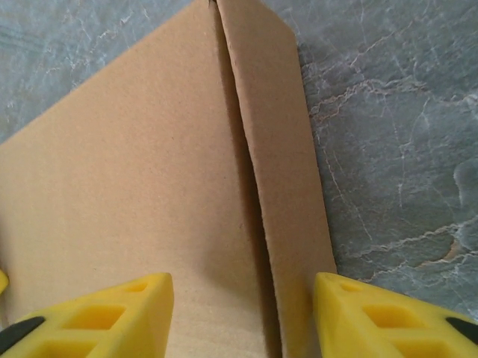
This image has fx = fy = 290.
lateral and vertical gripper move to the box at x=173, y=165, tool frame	24 mm to the left, then 31 mm up
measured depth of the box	102 mm
